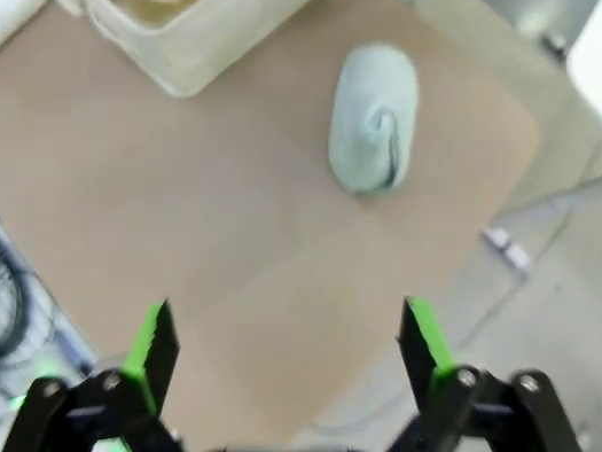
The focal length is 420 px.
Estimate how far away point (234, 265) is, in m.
0.446
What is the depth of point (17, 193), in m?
0.457
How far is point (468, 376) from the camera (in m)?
0.091
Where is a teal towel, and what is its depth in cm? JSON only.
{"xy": [374, 76], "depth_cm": 40.8}
